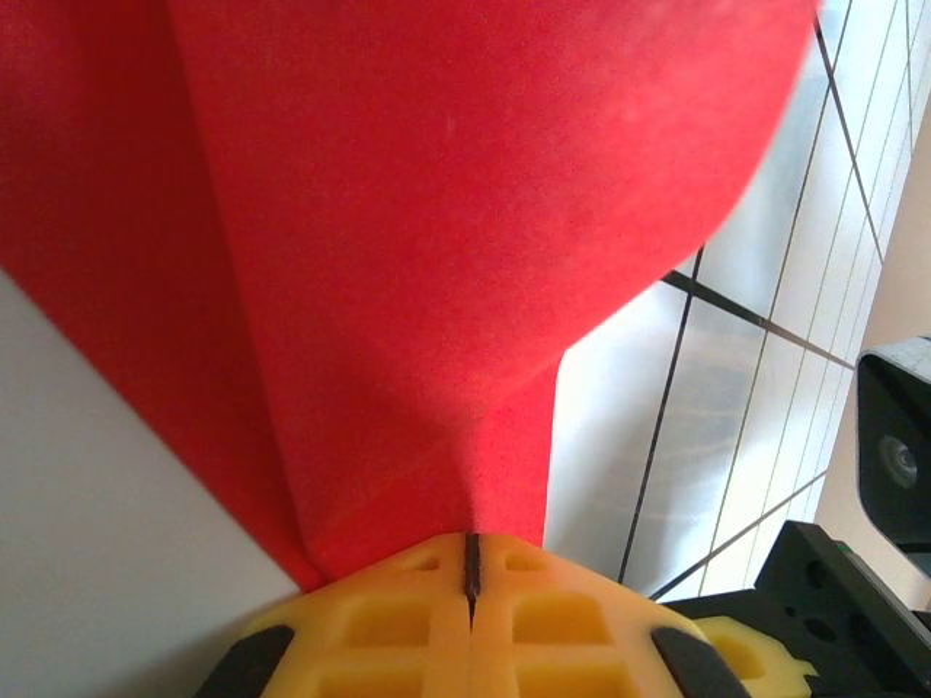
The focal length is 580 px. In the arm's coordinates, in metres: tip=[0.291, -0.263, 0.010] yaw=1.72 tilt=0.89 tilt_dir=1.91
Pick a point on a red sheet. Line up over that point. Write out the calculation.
Red sheet: pixel (437, 218)
Going straight down, the gripper lands at: (450, 550)
Error right in the picture ≈ -0.007 m
Error up in the picture ≈ 0.055 m
Picture right, in the arm's axes = (cos(yaw), sin(yaw)) = (cos(1.72), sin(1.72)) = (-0.149, 0.989)
Picture up, in the arm's axes = (-sin(yaw), cos(yaw)) = (-0.989, -0.149)
Move = error right × picture right + error up × picture up = -0.007 × (-0.149, 0.989) + 0.055 × (-0.989, -0.149) = (-0.053, -0.015) m
Target = tip + move = (0.291, -0.263) + (-0.053, -0.015) = (0.238, -0.278) m
Length of the move = √((-0.053)² + (-0.015)²) = 0.055 m
Lined up before moving (within 0.02 m)? 0.055 ≥ 0.02, so no
